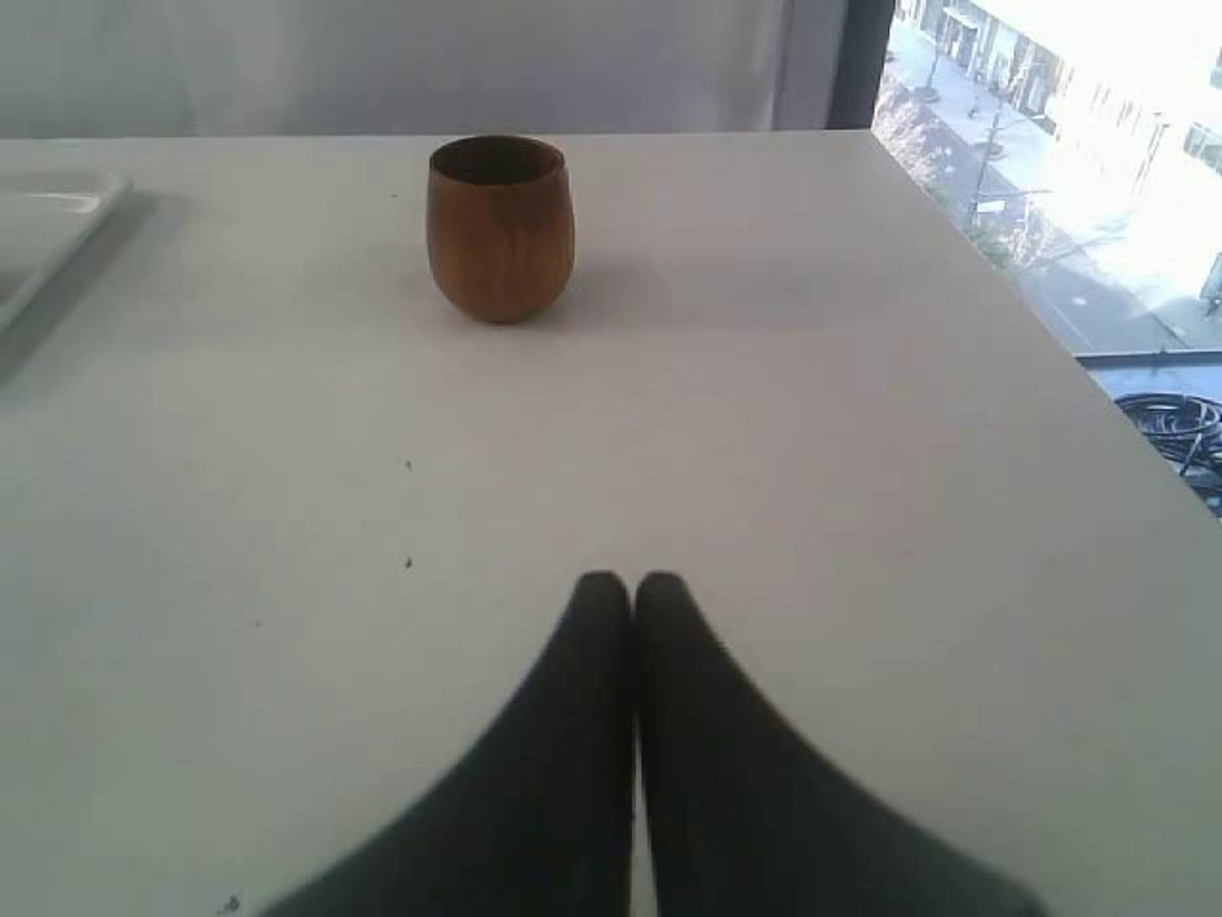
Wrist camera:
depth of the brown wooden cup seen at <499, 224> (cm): 44
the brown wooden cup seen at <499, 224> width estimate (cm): 7
